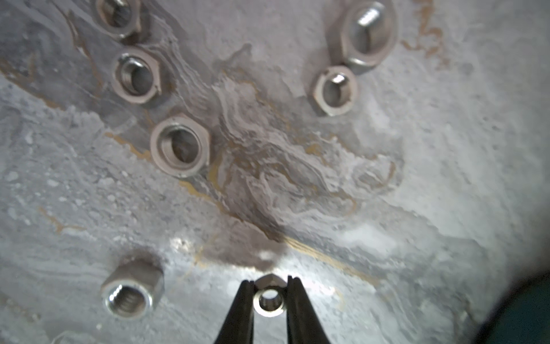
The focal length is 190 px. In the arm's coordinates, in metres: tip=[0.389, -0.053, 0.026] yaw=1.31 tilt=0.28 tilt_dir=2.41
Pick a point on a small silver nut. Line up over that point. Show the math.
Small silver nut: at (267, 301)
Spot straight below the gripper: (269, 284)
Error right in the image ≈ -0.001 m
Error up in the image ≈ -0.008 m
Image right, in the arm's axes = (cos(yaw), sin(yaw)) = (cos(1.31), sin(1.31)) = (0.258, 0.966)
Image up, in the arm's axes = (-sin(yaw), cos(yaw)) = (-0.966, 0.258)
Move = error right * image right + error up * image up = -0.001 * (0.258, 0.966) + (-0.008) * (-0.966, 0.258) = (0.007, -0.003) m
New position = tip + move = (0.389, -0.053) + (0.007, -0.003) = (0.396, -0.056) m
Distance to move = sqrt(0.007^2 + (-0.003)^2) = 0.008 m
Lined up before the move (within 0.02 m)? 0.008 < 0.02, so yes
